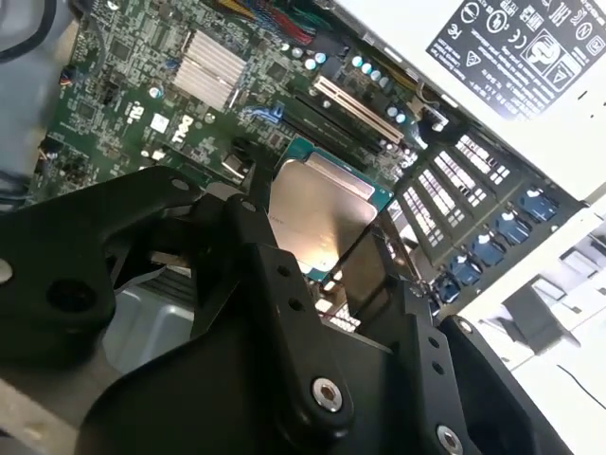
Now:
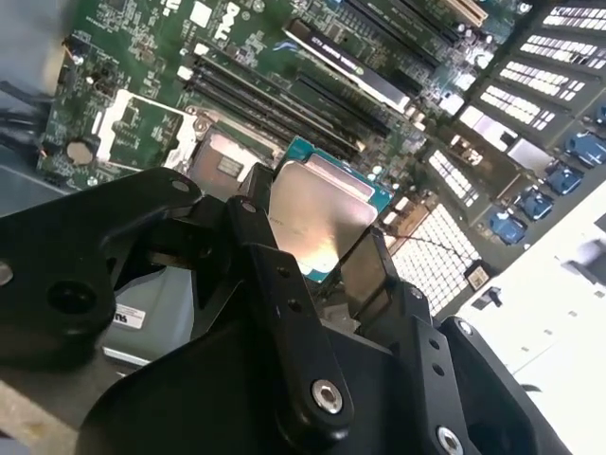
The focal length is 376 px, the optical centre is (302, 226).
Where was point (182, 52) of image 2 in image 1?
[143, 153]
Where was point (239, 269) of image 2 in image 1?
on the gripper
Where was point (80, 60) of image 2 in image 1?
[55, 155]
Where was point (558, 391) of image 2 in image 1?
hidden
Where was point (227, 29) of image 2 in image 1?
[183, 135]
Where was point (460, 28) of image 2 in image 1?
[382, 142]
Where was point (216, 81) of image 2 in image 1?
hidden
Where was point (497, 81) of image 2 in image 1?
[416, 183]
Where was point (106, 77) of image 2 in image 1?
[76, 169]
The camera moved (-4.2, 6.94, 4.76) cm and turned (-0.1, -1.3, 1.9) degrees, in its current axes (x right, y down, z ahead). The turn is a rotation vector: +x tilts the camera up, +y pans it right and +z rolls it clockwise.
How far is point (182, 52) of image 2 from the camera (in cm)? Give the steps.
Match in image 1: (143, 153)
Lens distortion: small
Without the rotation = (143, 153) rotated by (0.1, 1.3, -1.9) degrees = (151, 158)
Disparity in y = 158 - 52 = 106 px
Pixels from centre = 158 - 226 = -68 px
Depth = (focal length * move down - pixels from centre * move ahead) / disparity = (376 * 6.94 - (-68) * 4.76) / 106 = (2609.44 - (-323.68)) / 106 = 2933.12 / 106 = 27.7 cm
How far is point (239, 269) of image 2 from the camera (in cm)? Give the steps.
Match in image 1: it moves with the camera, so can't triangulate
Estimated depth ~ 9.1 cm
